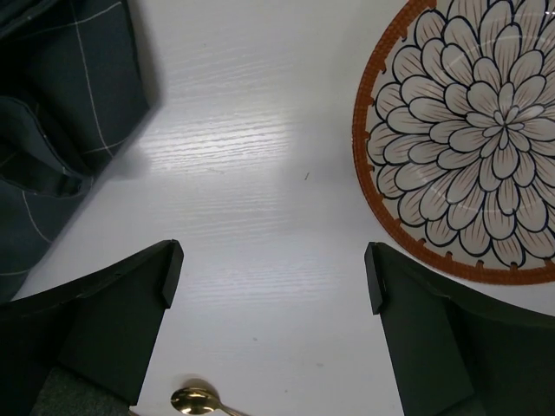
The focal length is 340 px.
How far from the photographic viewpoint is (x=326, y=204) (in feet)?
0.876

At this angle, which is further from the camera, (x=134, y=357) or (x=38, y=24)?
(x=38, y=24)

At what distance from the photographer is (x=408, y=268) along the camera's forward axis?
4.29 inches

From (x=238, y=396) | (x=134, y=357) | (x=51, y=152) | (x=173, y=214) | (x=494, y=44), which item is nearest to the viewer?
(x=134, y=357)

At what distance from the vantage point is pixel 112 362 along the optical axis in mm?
98

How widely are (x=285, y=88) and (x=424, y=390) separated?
0.211 metres

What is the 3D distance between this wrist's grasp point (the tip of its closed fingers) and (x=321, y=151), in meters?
0.128

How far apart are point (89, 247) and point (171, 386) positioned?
0.163 meters

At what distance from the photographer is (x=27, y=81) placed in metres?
0.264

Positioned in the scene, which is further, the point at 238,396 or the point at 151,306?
the point at 238,396

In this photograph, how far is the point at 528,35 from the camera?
211 millimetres

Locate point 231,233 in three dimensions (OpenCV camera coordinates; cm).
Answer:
(-4.5, 2.3, 28.6)

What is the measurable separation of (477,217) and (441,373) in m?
0.190

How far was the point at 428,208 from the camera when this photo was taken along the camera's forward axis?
24.3cm

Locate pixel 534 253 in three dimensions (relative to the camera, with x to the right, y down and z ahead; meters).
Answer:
(0.170, 0.033, 0.229)

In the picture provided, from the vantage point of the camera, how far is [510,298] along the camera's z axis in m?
0.264

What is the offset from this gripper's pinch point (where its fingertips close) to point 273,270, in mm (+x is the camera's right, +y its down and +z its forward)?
(-4, 36, 140)

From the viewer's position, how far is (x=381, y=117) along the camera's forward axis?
0.737ft

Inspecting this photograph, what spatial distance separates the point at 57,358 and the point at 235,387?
29.5cm

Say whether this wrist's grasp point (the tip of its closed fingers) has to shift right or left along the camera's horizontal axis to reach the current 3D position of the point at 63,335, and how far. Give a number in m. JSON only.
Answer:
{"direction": "left", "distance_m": 0.045}

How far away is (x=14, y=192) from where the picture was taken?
0.287 meters

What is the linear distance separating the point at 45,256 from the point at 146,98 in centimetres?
18.9

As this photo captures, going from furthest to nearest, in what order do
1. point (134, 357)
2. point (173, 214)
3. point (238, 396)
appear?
1. point (238, 396)
2. point (173, 214)
3. point (134, 357)

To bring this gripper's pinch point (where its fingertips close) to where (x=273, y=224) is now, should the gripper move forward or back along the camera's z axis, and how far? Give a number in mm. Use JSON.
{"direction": "forward", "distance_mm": 128}

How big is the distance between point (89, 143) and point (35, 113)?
0.132ft

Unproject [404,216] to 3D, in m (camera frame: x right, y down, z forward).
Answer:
(0.083, 0.007, 0.235)

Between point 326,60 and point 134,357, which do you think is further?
point 326,60
